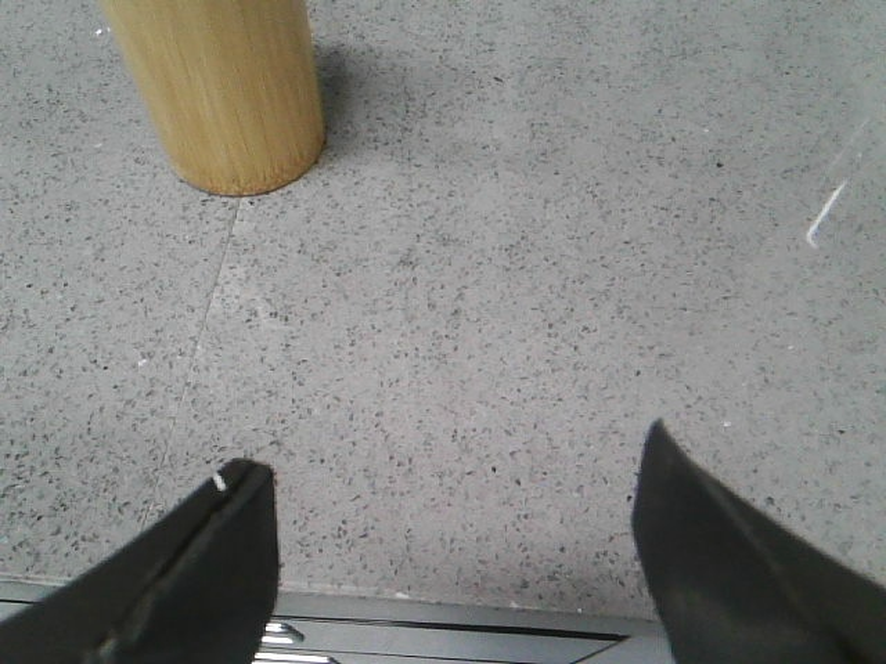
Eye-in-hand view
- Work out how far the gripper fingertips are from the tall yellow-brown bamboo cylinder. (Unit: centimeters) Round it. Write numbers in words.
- twenty-two centimetres
